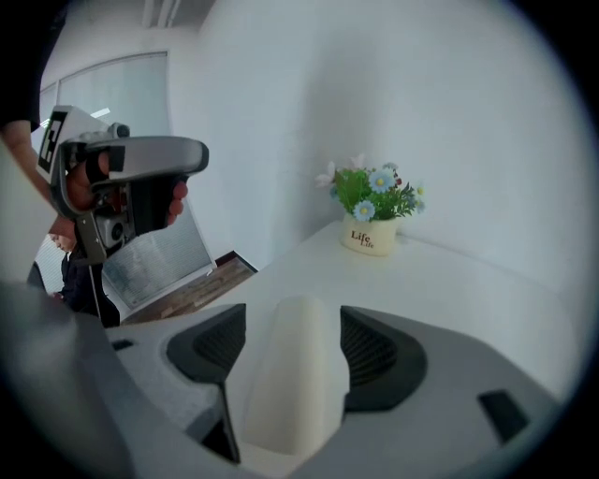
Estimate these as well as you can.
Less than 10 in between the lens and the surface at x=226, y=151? no
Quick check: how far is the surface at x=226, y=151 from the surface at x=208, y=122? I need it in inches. 15.7 in or so.
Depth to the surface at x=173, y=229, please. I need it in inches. Around 46.5 in.
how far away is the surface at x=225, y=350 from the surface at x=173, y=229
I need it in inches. Roughly 66.6 in in a straight line.
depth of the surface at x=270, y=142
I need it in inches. 20.0 in or so.
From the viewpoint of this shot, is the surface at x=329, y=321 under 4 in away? no
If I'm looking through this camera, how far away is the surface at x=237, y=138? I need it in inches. 25.5 in, roughly.
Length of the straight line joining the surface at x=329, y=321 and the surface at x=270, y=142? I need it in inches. Around 24.6 in, point to point.
